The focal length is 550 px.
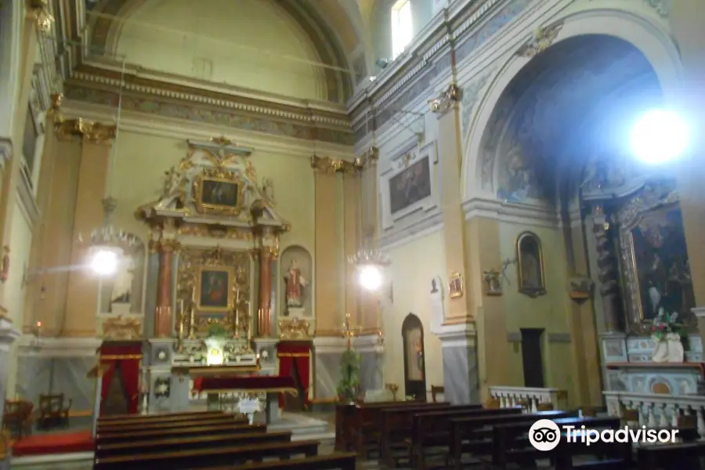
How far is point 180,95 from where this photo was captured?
498 inches

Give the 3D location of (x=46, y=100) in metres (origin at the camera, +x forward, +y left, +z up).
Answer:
(10.25, 5.67, 2.49)

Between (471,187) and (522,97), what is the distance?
173 cm

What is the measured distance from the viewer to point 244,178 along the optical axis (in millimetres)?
12992

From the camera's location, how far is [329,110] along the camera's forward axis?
45.7ft

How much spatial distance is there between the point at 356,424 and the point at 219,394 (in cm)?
325

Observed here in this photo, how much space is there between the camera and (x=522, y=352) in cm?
968

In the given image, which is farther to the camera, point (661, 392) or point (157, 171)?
point (157, 171)

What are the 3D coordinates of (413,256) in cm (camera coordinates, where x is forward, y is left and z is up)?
(1151, -126, -45)

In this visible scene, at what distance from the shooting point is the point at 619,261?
987 centimetres

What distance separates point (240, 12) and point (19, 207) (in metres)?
7.79

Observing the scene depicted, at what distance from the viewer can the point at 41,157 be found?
1045 centimetres

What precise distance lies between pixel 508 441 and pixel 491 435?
0.39 m

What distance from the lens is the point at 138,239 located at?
464 inches

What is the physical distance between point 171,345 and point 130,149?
14.4 feet

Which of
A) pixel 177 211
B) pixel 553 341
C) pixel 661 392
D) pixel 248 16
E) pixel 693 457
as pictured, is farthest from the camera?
pixel 248 16

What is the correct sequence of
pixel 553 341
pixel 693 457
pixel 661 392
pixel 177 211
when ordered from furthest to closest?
pixel 177 211
pixel 553 341
pixel 661 392
pixel 693 457

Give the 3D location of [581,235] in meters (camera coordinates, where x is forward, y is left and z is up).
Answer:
(10.47, -4.34, -0.01)

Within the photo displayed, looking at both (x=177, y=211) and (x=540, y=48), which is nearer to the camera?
(x=540, y=48)

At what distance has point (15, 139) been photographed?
23.2 feet

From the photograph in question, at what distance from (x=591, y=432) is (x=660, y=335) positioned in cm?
480

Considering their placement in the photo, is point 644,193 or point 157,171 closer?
point 644,193

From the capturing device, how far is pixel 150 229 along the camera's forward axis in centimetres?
1196
